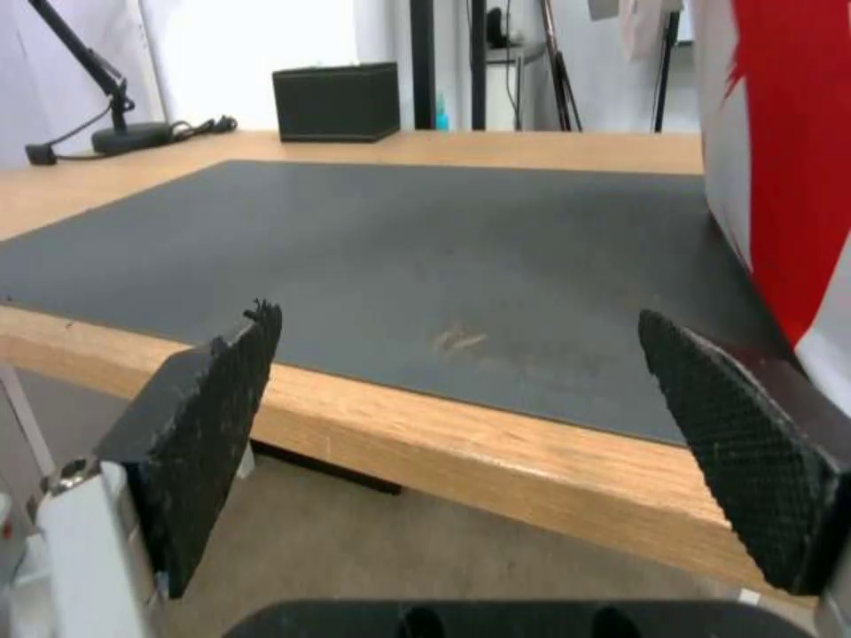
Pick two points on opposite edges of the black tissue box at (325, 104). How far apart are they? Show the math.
Real size: about 22.4 cm
Edge pixels: (277, 108), (398, 100)
Size in the image = sqrt((398 - 277)^2 + (108 - 100)^2) = 121 px
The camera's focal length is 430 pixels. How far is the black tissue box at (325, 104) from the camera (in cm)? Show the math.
Distance from the camera = focal length * real size / size in the image = 430 * 22.4 / 121 = 79.6 cm
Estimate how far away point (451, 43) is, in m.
1.404
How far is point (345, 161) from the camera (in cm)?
65.9
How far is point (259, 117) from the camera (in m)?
0.973
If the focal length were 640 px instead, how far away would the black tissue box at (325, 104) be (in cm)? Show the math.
Distance from the camera = focal length * real size / size in the image = 640 * 22.4 / 121 = 118.5 cm
